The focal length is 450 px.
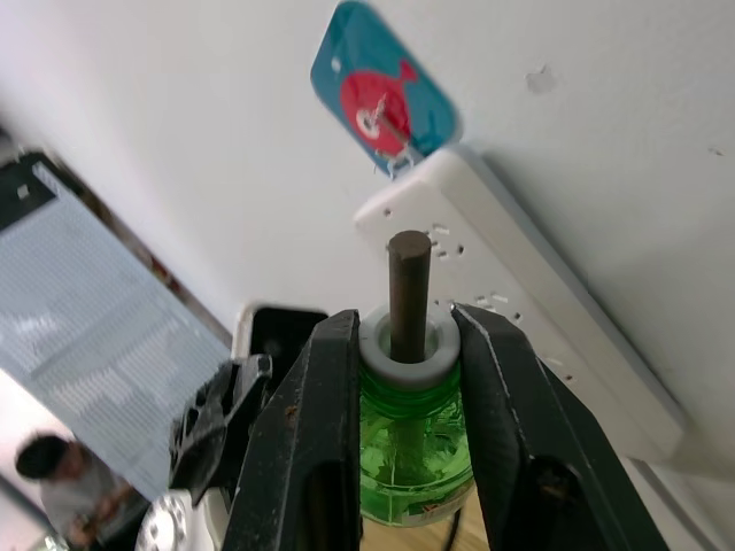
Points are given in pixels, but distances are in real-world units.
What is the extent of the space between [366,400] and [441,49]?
0.138 metres

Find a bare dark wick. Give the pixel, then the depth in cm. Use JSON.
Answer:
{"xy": [408, 288], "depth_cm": 8.0}

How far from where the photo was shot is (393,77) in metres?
0.192

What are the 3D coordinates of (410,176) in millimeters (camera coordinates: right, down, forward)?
(17, -41, 187)

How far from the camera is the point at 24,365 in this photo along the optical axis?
124.6cm

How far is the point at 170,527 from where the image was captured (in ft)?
0.696

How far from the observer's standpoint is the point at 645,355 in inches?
7.97

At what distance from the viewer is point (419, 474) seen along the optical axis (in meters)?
0.099

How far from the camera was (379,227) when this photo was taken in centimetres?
22.6

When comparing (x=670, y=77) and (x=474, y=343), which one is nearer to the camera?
(x=474, y=343)

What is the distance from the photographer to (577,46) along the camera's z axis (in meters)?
0.134

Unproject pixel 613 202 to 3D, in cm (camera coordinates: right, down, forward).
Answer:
(9.0, -2.7, 16.3)

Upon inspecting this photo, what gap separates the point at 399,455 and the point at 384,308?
0.106 ft

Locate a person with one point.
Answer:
(69,495)

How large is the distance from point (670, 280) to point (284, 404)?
163 millimetres

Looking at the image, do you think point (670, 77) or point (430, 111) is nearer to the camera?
point (670, 77)

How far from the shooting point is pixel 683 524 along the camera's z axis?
0.287 metres

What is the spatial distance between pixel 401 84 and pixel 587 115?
79 mm

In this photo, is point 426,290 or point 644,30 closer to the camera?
point 426,290
